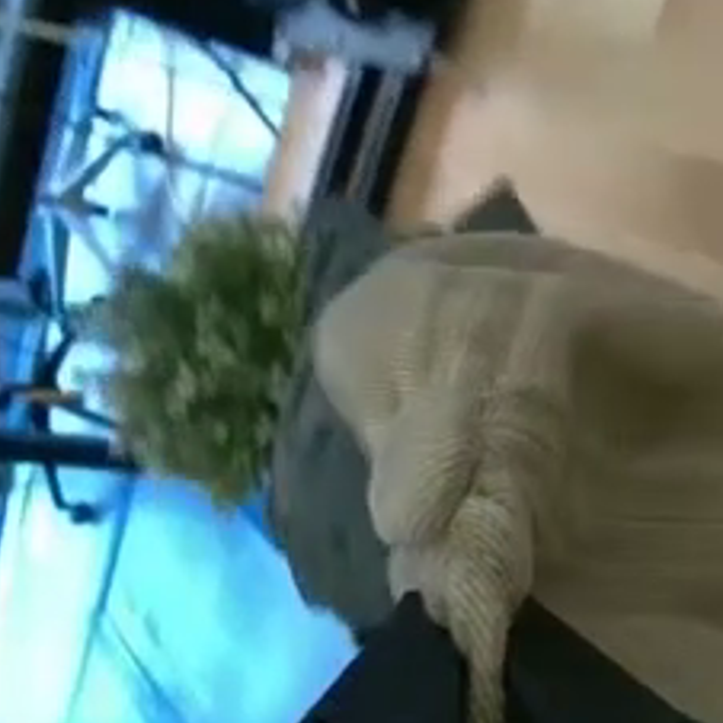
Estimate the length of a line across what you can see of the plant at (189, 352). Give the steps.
True size ≈ 15.8 cm
Opposite edges: (157, 469), (226, 219)
Size in pixels = √((226 − 157)² + (469 − 219)²) = 259 px
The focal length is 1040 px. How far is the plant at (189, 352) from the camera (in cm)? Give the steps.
Depth = focal length × true size / size in pixels = 1040 × 15.8 / 259 = 63.4 cm
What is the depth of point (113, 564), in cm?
303.9
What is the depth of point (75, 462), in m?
2.356
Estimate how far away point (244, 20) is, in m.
1.096
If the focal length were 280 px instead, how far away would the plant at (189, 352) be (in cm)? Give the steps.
Depth = focal length × true size / size in pixels = 280 × 15.8 / 259 = 17.1 cm
